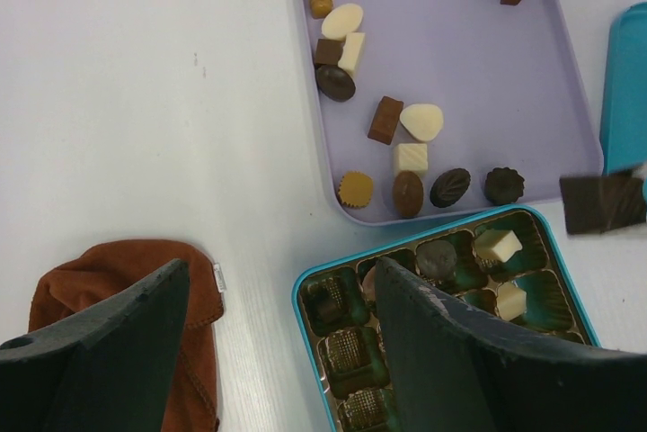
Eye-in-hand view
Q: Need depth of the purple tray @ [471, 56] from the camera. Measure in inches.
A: Close to 13.3 in.
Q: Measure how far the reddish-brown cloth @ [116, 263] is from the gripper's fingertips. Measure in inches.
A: 8.7 in away.
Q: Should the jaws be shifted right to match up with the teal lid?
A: Yep
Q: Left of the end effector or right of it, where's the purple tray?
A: Pretty sure it's right.
